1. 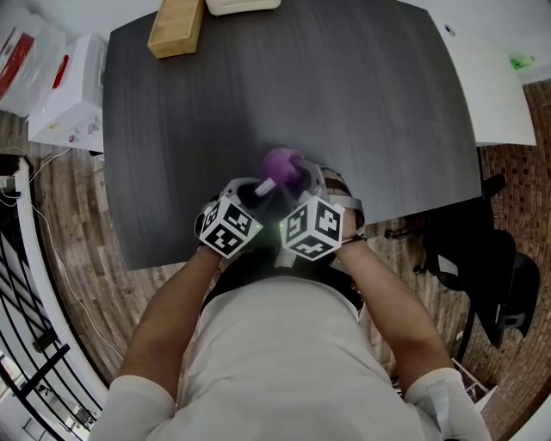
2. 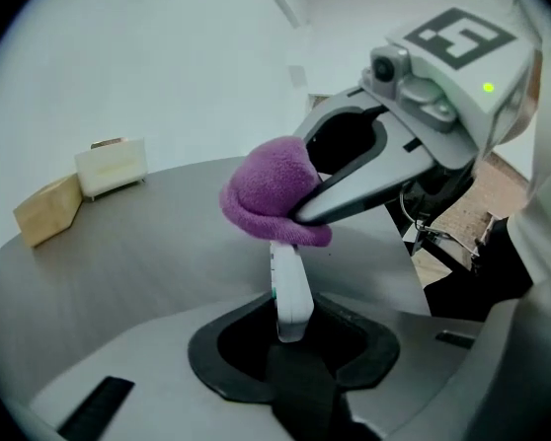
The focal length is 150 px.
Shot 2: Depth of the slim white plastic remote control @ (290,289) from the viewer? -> 8.2 cm
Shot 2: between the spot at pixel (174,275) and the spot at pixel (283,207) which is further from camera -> The spot at pixel (174,275)
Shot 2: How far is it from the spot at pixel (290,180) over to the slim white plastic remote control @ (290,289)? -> 6.3 cm
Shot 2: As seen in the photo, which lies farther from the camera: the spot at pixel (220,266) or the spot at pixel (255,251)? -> The spot at pixel (255,251)
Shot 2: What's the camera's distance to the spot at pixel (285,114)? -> 120.2 cm
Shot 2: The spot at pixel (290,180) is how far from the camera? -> 8.0 cm
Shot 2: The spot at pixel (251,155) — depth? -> 8.8 cm
